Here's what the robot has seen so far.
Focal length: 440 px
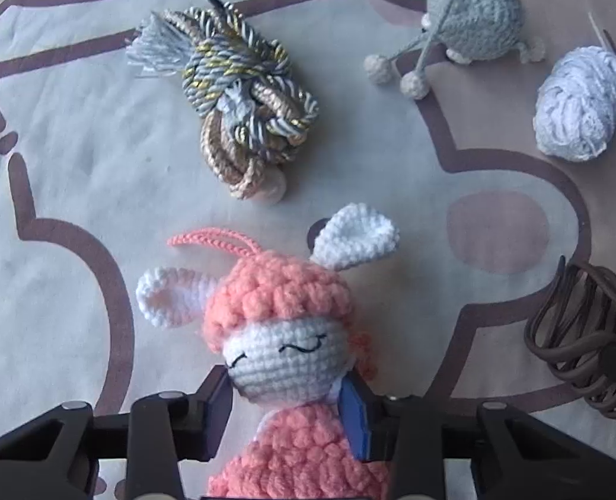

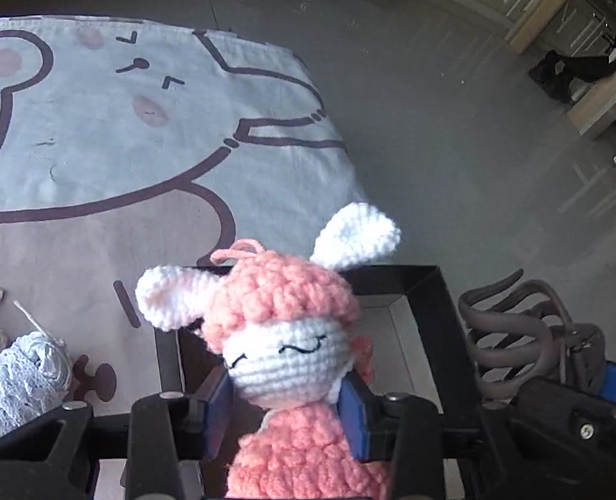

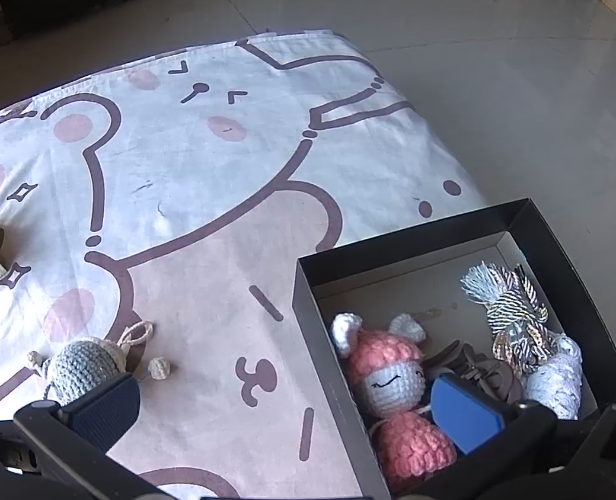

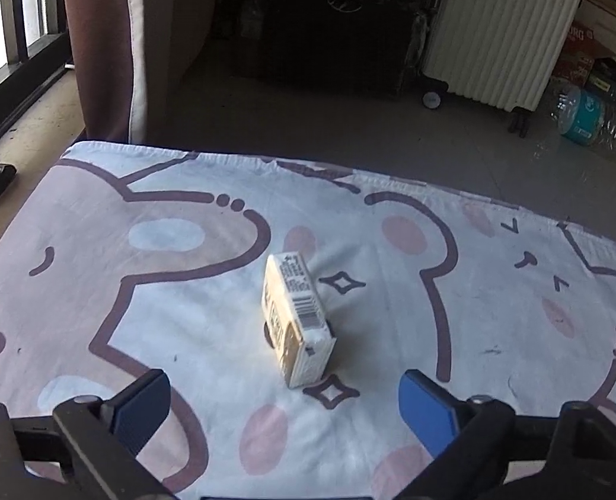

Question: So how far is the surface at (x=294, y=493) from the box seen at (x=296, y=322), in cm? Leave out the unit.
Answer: 10.3

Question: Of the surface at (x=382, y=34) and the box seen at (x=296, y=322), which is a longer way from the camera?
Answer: surface at (x=382, y=34)

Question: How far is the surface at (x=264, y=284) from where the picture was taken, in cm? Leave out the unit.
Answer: 34.2

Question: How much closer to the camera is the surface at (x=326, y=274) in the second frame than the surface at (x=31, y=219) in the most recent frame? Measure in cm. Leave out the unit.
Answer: 20.0

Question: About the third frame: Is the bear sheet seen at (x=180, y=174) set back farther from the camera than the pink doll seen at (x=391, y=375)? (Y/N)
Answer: Y

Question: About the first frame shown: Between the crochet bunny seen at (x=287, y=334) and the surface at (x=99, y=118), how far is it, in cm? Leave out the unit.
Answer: 14.9

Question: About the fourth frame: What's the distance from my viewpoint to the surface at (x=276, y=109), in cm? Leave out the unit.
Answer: 90.5

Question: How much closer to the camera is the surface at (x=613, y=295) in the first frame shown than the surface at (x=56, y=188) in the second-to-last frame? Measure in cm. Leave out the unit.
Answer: 21.1

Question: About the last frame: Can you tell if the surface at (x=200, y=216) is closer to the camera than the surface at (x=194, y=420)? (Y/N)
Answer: N

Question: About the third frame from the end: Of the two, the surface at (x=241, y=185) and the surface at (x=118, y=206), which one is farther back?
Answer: surface at (x=241, y=185)

